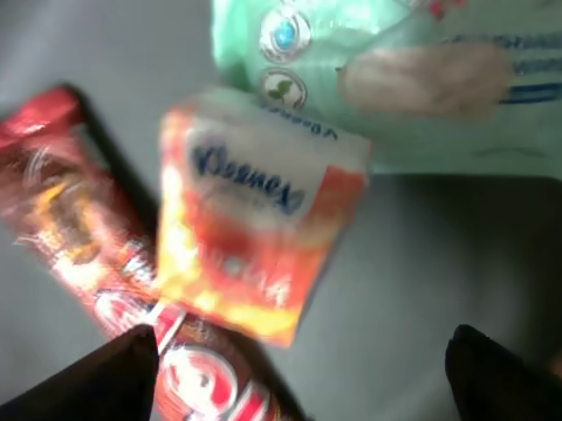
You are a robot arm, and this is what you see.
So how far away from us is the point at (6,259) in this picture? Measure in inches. approximately 6.5in
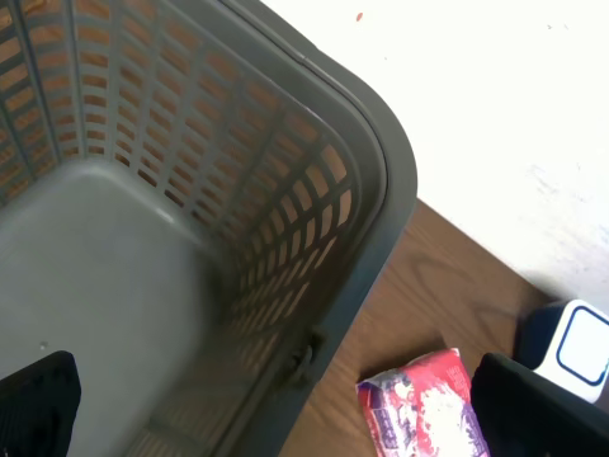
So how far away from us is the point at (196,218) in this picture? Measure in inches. approximately 17.8in
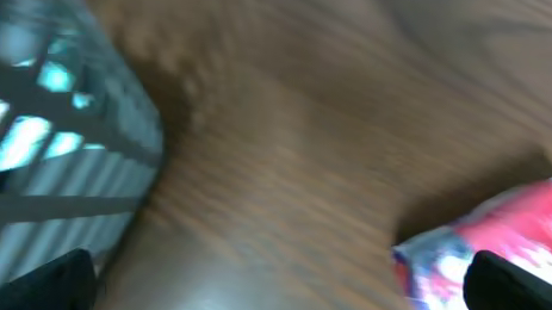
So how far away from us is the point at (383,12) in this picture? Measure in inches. approximately 12.7in
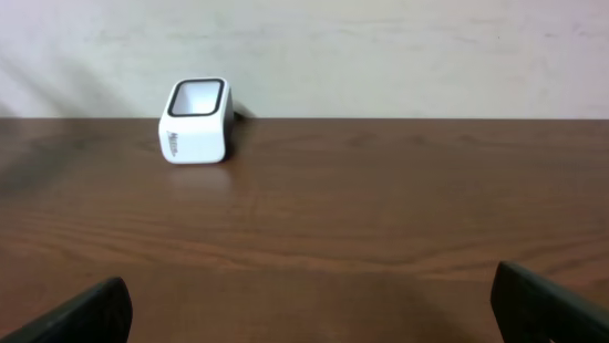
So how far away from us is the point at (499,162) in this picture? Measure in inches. approximately 18.6in
